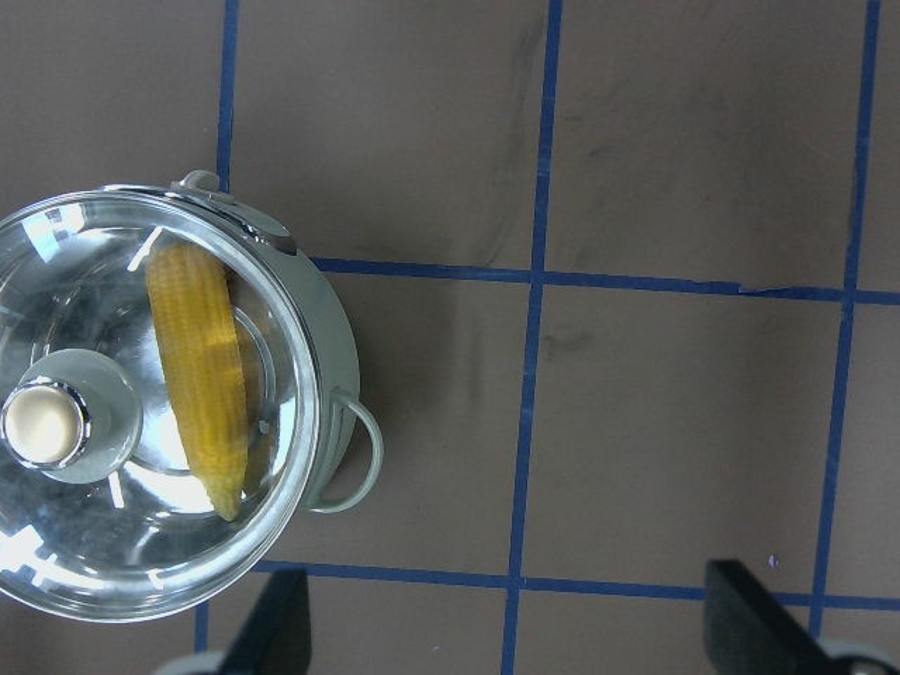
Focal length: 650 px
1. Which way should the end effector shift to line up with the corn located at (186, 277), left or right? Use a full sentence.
The side of the gripper that the corn located at (186, 277) is on is the left.
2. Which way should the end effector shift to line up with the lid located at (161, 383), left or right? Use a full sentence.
The side of the gripper that the lid located at (161, 383) is on is the left.
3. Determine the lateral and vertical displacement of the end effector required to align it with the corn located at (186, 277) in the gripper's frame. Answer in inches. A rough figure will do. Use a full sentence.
To line the gripper up with the corn located at (186, 277) in its own frame, it should move 7 in left and 3 in up.
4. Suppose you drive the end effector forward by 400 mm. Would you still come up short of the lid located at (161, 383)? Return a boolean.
False
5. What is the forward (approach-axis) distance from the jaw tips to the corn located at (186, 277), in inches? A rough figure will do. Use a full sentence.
Ignoring sideways offset, the corn located at (186, 277) is ahead of the fingertips along the gripper's axis by 9 in.
